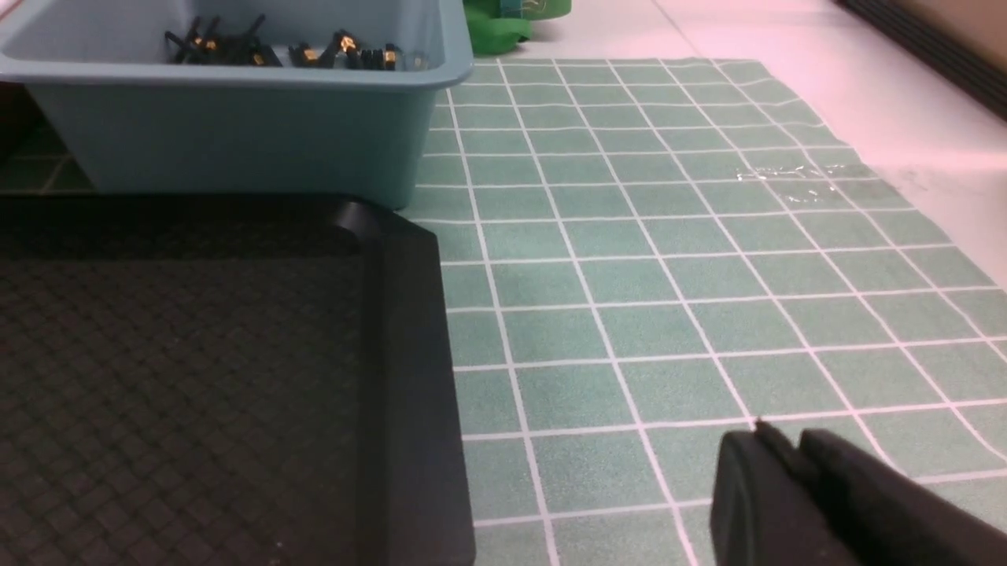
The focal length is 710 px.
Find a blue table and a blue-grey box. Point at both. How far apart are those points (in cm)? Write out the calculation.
Blue table: pixel (669, 276), depth ≈ 38.8 cm
Blue-grey box: pixel (237, 134), depth ≈ 36.5 cm
Gap across the image ≈ 23.6 cm
Depth gap = 38.8 - 36.5 = 2.3 cm
Total distance = √(gap across the image² + depth gap²) = √(23.6² + 2.3²) = 23.7 cm
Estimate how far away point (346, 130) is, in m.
0.370
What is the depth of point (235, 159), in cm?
38.0
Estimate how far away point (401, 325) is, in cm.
30.0
